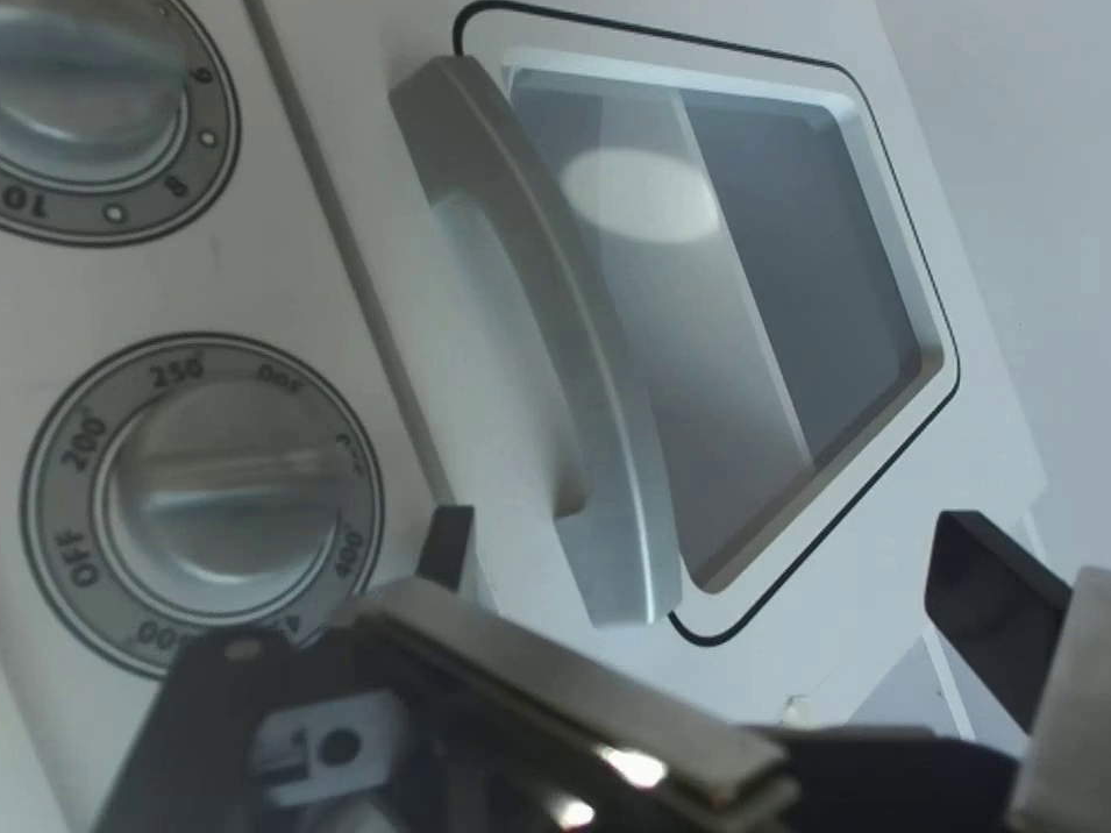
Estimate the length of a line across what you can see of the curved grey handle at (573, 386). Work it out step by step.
Actual span ≈ 12.2 cm
Edge pixels: (445, 57), (662, 615)
Span in the image = √((662 − 445)² + (615 − 57)²) = 599 px
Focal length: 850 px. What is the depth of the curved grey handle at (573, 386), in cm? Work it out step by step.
Distance = focal length × actual span ÷ span in the image = 850 × 12.2 ÷ 599 = 17.3 cm
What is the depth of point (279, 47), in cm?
16.9
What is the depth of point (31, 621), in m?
0.122
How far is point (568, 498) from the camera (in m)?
0.183
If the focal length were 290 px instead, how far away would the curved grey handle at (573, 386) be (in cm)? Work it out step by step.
Distance = focal length × actual span ÷ span in the image = 290 × 12.2 ÷ 599 = 5.9 cm
